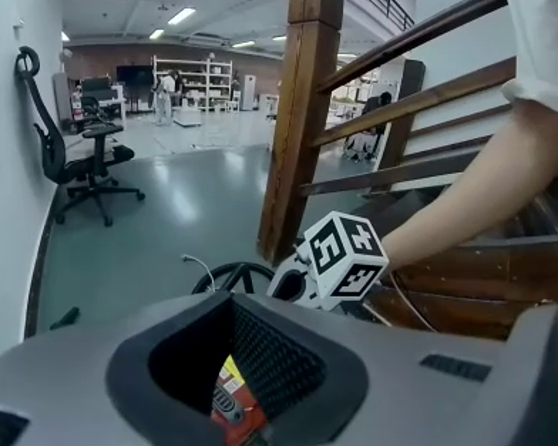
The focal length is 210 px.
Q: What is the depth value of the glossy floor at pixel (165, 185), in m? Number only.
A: 1.74
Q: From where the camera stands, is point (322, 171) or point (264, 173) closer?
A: point (264, 173)
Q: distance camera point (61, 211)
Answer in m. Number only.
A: 1.01
